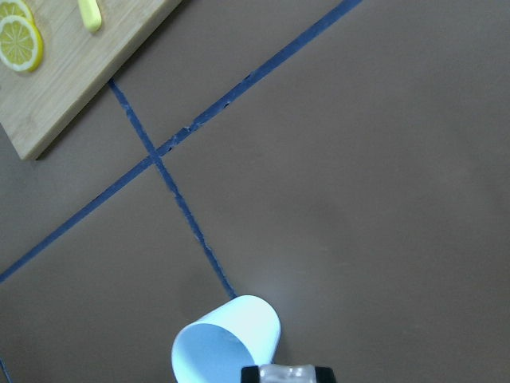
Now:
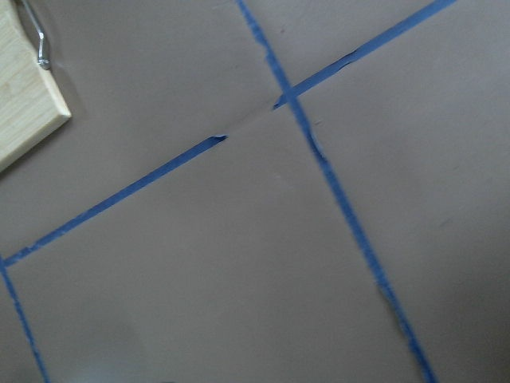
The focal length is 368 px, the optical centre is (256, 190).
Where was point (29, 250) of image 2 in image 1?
[187, 131]
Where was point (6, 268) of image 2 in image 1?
[161, 157]
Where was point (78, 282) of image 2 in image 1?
[254, 159]
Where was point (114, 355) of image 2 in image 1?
[309, 241]
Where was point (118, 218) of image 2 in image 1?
[301, 68]
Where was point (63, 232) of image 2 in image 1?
[229, 101]
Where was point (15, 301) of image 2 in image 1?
[176, 194]
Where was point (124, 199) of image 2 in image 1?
[309, 40]
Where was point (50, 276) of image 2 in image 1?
[217, 158]
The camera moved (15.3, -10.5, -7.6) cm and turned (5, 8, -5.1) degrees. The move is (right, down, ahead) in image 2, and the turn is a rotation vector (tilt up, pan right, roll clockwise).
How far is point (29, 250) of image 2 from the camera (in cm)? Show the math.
In image 1: (187, 131)
Lens distortion: small
Without the rotation = (187, 131) rotated by (-5, -8, 5.1) degrees = (137, 154)
Parallax in x = 137 - 29 = 108 px
Pixels from centre = 137 - 256 = -119 px
Depth = (focal length * move right - pixels from centre * move ahead) / parallax = (368 * 15.3 - (-119) * (-7.6)) / 108 = (5630.4 - 904.4) / 108 = 4726 / 108 = 43.8 cm
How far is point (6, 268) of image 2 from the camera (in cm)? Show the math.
In image 1: (161, 157)
Lens distortion: small
Without the rotation = (161, 157) rotated by (-5, -8, 5.1) degrees = (107, 177)
Parallax in x = 107 - 6 = 101 px
Pixels from centre = 107 - 256 = -149 px
Depth = (focal length * move right - pixels from centre * move ahead) / parallax = (368 * 15.3 - (-149) * (-7.6)) / 101 = (5630.4 - 1132.4) / 101 = 4498 / 101 = 44.5 cm
